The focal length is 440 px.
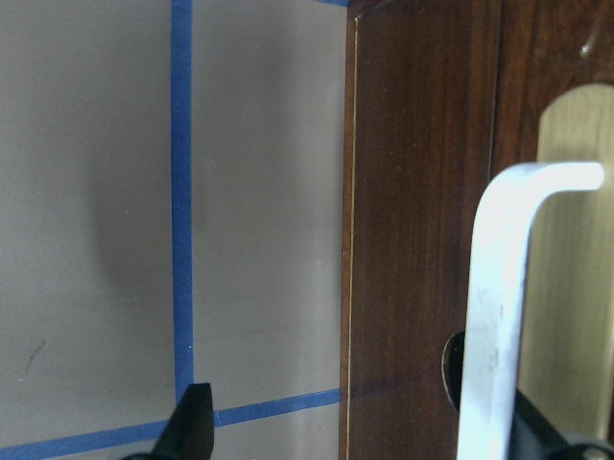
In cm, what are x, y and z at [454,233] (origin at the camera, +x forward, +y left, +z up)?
(18.3, -5.9, -0.2)

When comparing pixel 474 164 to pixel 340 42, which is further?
pixel 340 42

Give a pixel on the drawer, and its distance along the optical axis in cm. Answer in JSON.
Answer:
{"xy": [566, 57], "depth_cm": 13.2}

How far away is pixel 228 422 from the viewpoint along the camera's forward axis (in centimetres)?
25.9

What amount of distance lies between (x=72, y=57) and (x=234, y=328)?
0.159 m

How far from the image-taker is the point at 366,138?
9.32 inches

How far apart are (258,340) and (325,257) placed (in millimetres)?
63

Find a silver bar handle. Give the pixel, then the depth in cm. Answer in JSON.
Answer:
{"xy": [494, 307], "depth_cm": 11.5}

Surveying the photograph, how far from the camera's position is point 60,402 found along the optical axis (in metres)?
0.223

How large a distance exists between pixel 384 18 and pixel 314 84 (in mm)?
53

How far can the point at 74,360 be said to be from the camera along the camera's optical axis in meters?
0.223

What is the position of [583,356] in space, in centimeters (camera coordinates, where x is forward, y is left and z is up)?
(12.2, -7.5, -3.5)

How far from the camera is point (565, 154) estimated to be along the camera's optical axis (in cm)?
12.5

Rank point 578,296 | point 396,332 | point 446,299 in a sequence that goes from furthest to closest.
point 396,332, point 446,299, point 578,296

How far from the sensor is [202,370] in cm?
24.9

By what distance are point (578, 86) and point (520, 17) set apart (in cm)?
3.4

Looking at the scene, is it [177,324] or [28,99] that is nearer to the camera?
[28,99]

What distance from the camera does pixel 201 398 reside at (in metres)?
0.135

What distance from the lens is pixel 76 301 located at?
22.0 centimetres
